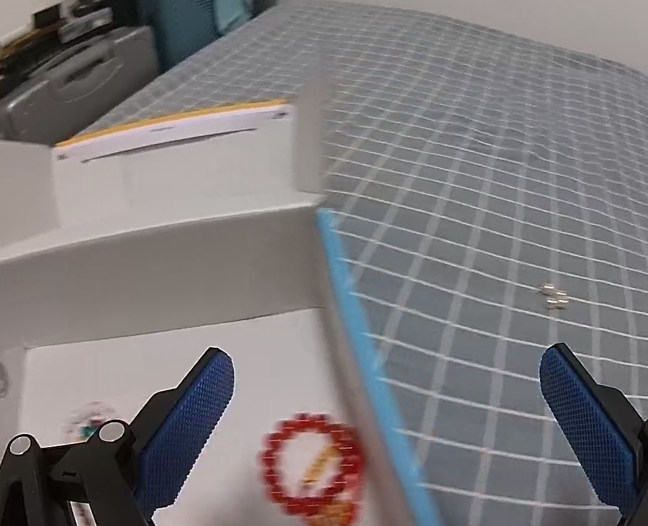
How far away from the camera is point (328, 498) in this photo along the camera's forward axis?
0.767 feet

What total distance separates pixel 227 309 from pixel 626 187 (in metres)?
0.630

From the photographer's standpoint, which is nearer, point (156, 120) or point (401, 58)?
point (156, 120)

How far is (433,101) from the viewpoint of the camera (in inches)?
25.84

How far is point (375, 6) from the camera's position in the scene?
0.953m

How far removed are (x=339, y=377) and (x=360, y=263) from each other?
12.5 cm

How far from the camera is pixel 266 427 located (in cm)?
27.2

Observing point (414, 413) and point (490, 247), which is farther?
point (490, 247)

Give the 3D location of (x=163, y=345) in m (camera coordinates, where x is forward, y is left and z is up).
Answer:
(0.318, 0.146, -0.074)

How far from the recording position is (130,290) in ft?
0.915

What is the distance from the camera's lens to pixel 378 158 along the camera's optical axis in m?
0.523

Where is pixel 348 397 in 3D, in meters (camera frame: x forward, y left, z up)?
(0.283, -0.017, -0.104)

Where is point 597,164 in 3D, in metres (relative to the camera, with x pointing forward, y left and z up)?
(0.529, -0.475, 0.174)

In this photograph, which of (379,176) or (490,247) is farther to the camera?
(379,176)

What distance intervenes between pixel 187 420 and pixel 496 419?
0.256 m

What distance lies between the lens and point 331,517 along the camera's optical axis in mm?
224

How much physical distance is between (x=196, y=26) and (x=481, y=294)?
982 mm

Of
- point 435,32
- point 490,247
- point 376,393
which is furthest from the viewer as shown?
point 435,32

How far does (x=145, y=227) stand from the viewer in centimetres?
24.2

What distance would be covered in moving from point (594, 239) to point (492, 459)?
0.328 m

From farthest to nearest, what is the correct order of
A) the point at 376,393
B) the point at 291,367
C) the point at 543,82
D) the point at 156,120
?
the point at 543,82 → the point at 156,120 → the point at 291,367 → the point at 376,393

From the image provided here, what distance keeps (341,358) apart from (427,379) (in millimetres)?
72

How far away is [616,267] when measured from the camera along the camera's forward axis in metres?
0.365
